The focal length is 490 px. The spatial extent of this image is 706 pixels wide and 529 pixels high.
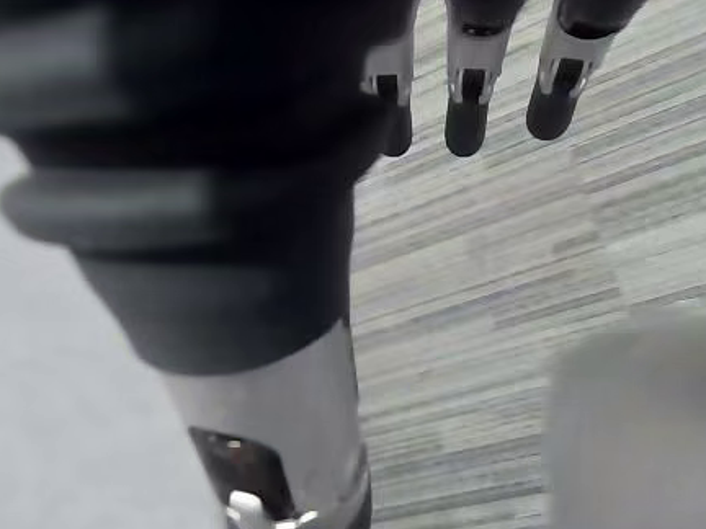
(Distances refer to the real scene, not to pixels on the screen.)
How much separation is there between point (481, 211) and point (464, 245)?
48mm

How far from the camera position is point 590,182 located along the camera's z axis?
565mm

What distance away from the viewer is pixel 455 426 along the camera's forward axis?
0.575 metres

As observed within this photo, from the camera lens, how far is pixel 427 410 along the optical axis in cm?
59.2

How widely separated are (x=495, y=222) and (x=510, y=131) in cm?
11.9

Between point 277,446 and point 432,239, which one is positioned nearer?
point 277,446

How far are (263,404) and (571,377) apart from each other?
0.536 m

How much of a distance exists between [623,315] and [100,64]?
58.1 cm

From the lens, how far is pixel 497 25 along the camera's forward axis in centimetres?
11.3

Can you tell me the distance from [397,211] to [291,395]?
589mm

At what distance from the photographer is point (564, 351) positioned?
54.2cm

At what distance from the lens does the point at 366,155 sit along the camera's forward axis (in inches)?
2.75

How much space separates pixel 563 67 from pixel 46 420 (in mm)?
539

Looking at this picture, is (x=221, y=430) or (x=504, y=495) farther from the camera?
(x=504, y=495)

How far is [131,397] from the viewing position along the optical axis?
585 millimetres

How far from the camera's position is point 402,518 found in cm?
58.0

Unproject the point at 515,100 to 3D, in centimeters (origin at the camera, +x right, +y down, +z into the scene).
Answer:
(20.5, -20.8, 61.8)

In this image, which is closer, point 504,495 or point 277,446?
point 277,446

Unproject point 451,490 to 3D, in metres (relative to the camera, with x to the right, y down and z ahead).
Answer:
(0.114, 0.262, 0.563)

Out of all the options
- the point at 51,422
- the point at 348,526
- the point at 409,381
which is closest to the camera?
the point at 348,526

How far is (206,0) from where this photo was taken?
0.135 ft

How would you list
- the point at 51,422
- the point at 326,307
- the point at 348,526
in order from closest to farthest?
the point at 326,307
the point at 348,526
the point at 51,422

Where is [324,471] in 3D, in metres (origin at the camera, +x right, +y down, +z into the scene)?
(-0.005, 0.039, 0.094)
